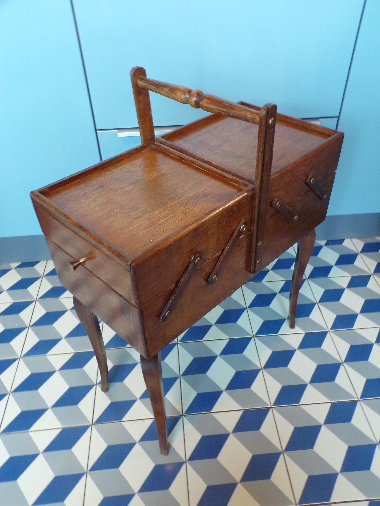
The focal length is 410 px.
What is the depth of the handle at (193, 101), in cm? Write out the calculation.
Edges: (137, 79), (258, 119)
Physical size: about 19.2 cm
Apparent size = sqrt((258 - 137)^2 + (119 - 79)^2) = 127 px
Distance from the camera = focal length * physical size / apparent size = 410 * 19.2 / 127 = 62.0 cm
